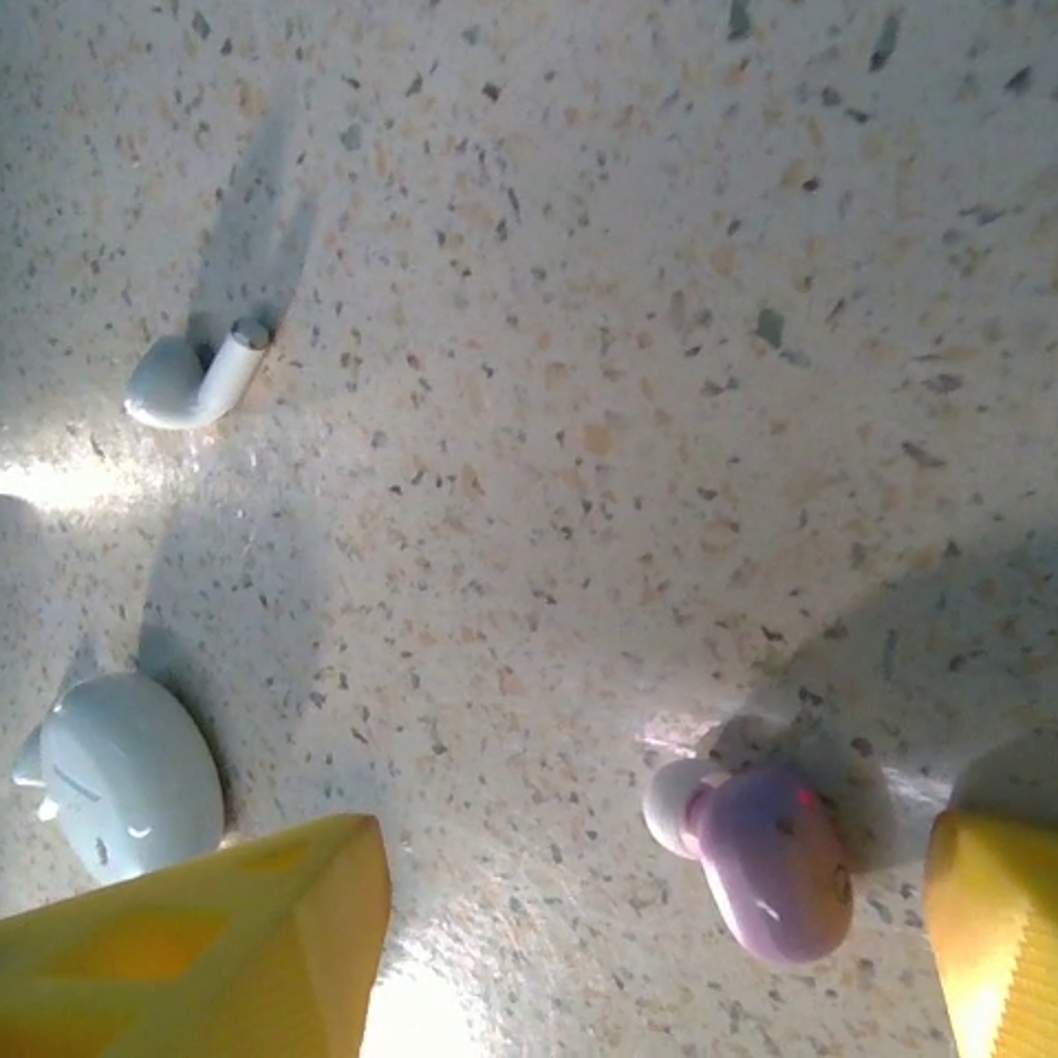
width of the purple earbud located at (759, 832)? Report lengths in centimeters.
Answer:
1.6 centimeters
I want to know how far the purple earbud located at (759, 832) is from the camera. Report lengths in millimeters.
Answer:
93 millimeters
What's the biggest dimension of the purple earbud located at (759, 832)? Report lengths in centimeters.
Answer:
2.6 centimeters
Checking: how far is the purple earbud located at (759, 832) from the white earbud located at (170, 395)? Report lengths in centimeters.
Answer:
12.1 centimeters
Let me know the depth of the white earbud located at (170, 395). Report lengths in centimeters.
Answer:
14.7 centimeters
